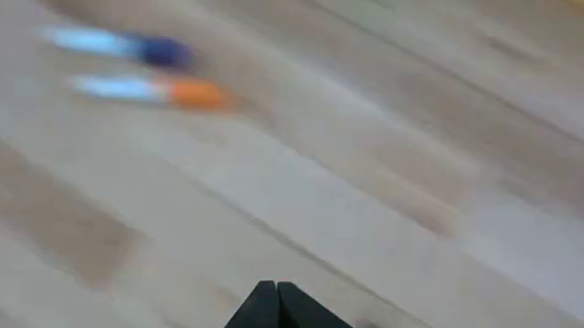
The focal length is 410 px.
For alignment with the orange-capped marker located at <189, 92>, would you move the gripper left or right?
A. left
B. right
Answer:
A
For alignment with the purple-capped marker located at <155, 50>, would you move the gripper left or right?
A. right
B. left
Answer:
B
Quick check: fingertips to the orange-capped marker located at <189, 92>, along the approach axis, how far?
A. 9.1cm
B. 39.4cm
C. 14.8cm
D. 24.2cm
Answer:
C
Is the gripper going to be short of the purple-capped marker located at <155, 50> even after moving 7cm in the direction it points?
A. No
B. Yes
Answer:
B
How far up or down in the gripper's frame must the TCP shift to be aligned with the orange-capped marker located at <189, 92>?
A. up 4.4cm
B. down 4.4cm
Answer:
A
